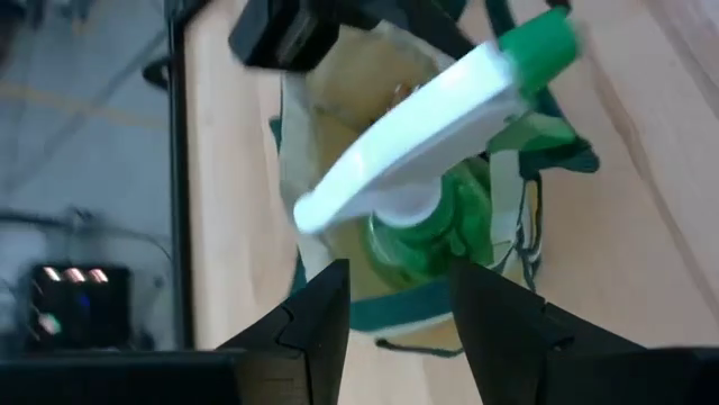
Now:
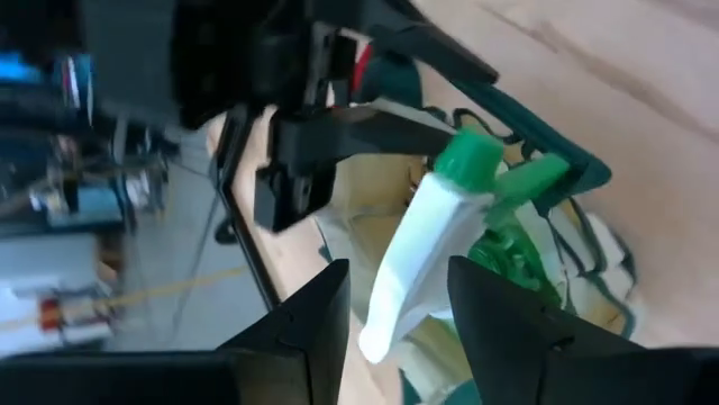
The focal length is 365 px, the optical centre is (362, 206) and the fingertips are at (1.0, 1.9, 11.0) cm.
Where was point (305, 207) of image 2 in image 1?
[288, 59]
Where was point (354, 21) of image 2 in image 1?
out of view
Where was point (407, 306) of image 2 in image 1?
[368, 187]
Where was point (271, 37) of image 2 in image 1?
out of view
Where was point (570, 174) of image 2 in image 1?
[567, 148]
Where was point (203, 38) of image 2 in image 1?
out of view
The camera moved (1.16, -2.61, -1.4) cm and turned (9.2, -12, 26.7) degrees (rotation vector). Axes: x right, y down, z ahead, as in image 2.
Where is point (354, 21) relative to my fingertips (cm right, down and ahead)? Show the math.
Match in image 1: out of view, so can't triangulate
Depth ~ 14.1 cm
Right of the camera = (x - centre x) * depth / focal length = (354 - 362) * 14.1 / 365 = -0.3 cm
Down from the camera = (y - centre y) * depth / focal length = (21 - 206) * 14.1 / 365 = -7.1 cm
Offset = (right, down, depth) - fingertips = (-0.3, -7.1, 14.1) - (1.0, 1.9, 11.0) = (-1.3, -9.0, 3.1) cm
Between the fingers? no
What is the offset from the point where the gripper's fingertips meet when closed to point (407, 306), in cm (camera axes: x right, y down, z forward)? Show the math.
Match in image 1: (368, 187)
Lens distortion: small
With the camera's turn undone = (368, 187) rotated by (-9.2, 12, -26.7) degrees = (448, 225)
Shift in y = 225 - 306 = -81 px
Pixels from centre = 225 - 206 = 19 px
Depth = (focal length * move down - pixels from centre * move ahead) / shift = (365 * (-2.61) - 19 * (-1.4)) / (-81) = (-952.65 - (-26.6)) / (-81) = -926.05 / (-81) = 11.4 cm
Right of the camera = (x - centre x) * depth / focal length = (407 - 362) * 11.4 / 365 = 1.4 cm
Down from the camera = (y - centre y) * depth / focal length = (306 - 206) * 11.4 / 365 = 3.1 cm
Offset = (right, down, depth) - fingertips = (1.4, 3.1, 11.4) - (1.0, 1.9, 11.0) = (0.4, 1.2, 0.4) cm
Between the fingers? maybe
